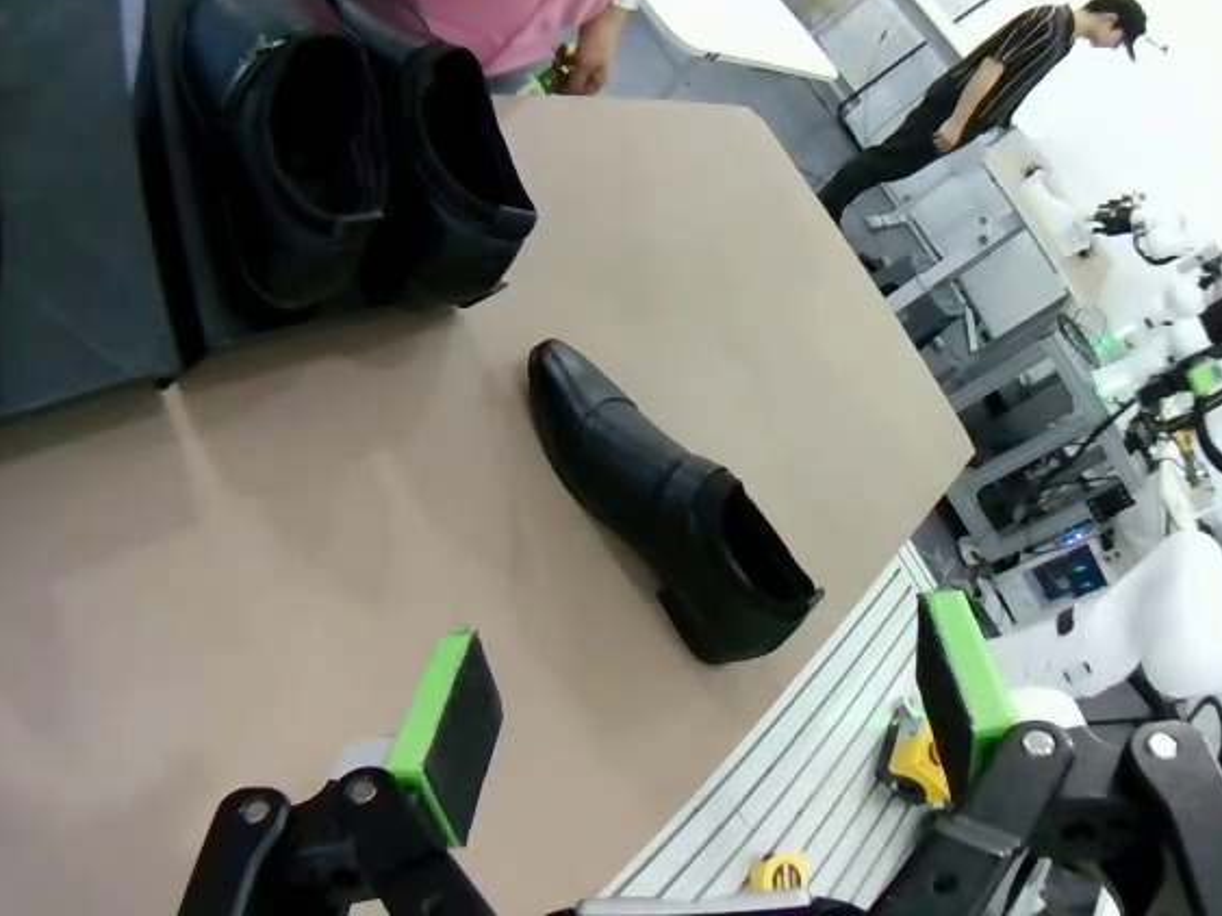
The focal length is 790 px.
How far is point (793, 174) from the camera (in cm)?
108.0
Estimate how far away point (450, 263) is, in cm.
41.0
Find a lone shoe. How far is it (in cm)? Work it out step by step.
Pixel: (671, 509)
Opposite edges: (545, 342), (776, 646)
Size in the image = sqrt((776 - 545)^2 + (646 - 342)^2) = 382 px
Actual size: about 27.0 cm
Distance from the camera = focal length * actual size / size in the image = 790 * 27.0 / 382 = 55.8 cm
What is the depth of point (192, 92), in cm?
34.6
